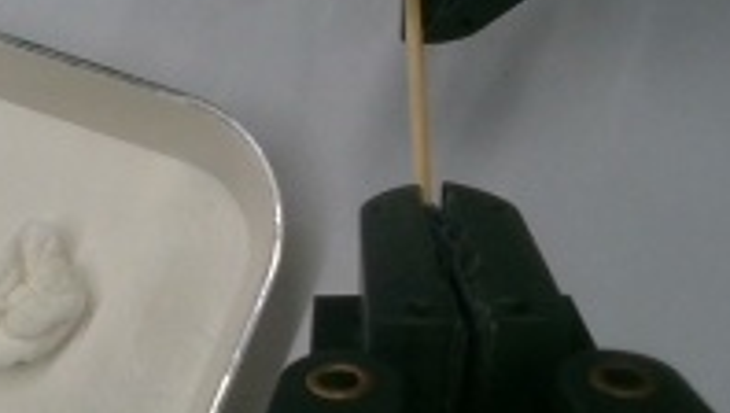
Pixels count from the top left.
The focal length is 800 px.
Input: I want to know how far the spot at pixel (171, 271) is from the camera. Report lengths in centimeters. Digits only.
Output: 16.3
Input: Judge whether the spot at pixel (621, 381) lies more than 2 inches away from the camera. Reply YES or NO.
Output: YES
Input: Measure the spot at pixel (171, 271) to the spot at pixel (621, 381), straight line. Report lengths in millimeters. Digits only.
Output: 110
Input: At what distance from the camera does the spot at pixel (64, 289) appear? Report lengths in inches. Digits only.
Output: 6.1
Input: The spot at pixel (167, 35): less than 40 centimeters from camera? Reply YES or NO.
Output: YES
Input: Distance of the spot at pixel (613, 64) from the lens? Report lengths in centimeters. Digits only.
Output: 17.8
